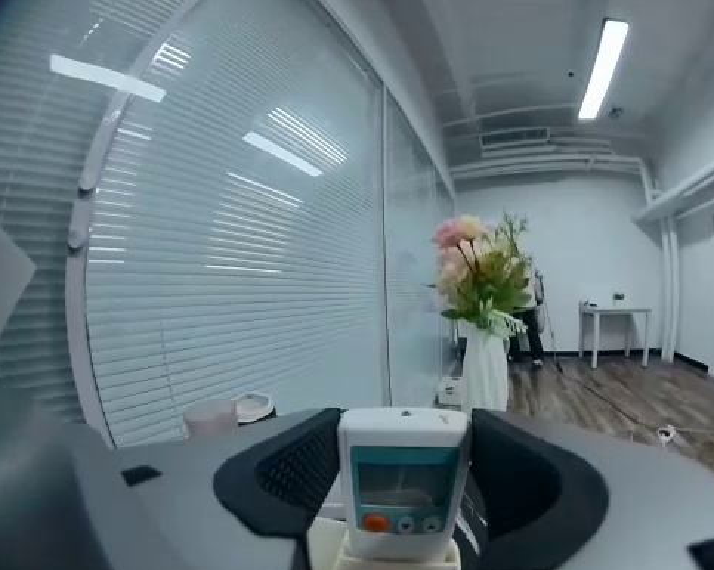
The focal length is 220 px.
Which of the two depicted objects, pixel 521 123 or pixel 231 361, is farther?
pixel 521 123

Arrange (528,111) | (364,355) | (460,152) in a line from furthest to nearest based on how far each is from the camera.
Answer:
(460,152) > (528,111) > (364,355)

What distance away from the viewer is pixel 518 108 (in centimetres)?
194.1

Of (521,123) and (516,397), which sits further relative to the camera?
(521,123)

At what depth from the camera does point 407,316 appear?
1.383 m

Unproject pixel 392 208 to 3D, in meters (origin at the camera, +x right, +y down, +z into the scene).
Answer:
(0.195, -0.442, 1.254)

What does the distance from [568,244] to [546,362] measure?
1.659 metres

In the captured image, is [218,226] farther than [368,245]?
No

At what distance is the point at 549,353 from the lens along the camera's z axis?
7.503 feet

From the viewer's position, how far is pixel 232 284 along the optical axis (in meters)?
0.534

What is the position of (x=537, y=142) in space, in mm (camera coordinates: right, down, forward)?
(2162, -1890, 2011)

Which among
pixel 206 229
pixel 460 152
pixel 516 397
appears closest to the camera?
pixel 206 229

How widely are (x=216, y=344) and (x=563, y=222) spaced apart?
3707 mm

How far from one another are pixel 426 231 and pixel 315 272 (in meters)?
1.325

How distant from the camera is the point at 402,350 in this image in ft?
4.266

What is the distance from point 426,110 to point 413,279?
1.901 meters

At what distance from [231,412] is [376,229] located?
3.260 ft

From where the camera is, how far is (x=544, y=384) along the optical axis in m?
1.622

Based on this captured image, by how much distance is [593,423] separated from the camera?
2.781ft

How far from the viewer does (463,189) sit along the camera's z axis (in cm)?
309.1

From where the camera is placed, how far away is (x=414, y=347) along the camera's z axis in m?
1.477

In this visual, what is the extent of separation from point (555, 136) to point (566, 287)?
6.769 ft

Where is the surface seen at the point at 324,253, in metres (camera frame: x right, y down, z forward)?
(-0.117, -0.114, 0.811)
